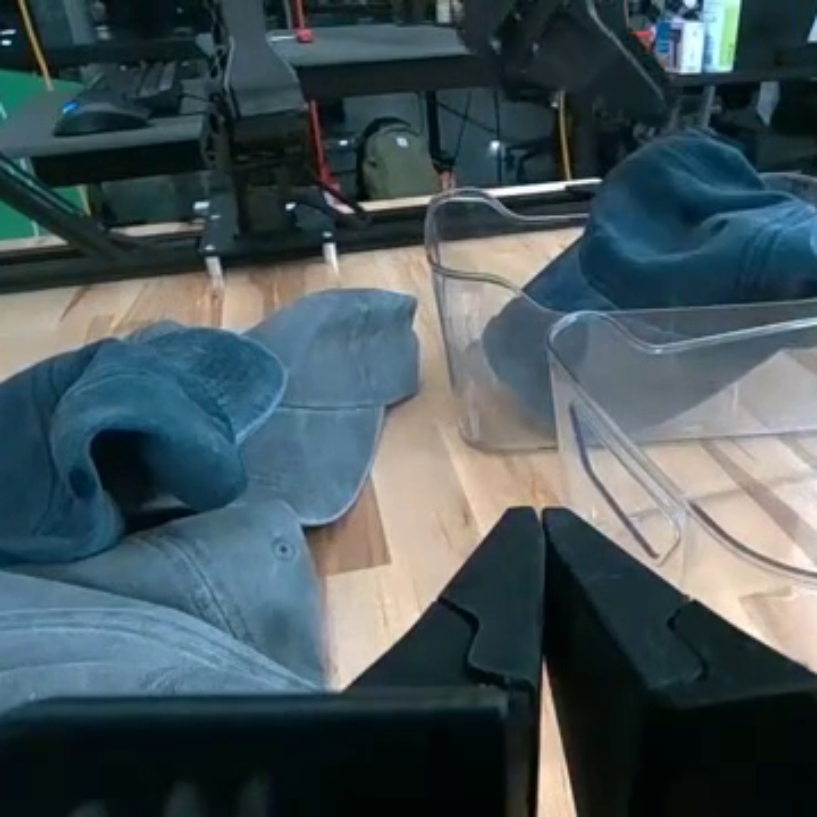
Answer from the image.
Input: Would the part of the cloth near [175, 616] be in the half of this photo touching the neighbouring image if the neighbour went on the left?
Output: Yes
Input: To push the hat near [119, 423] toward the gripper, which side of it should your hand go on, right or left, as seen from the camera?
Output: Left
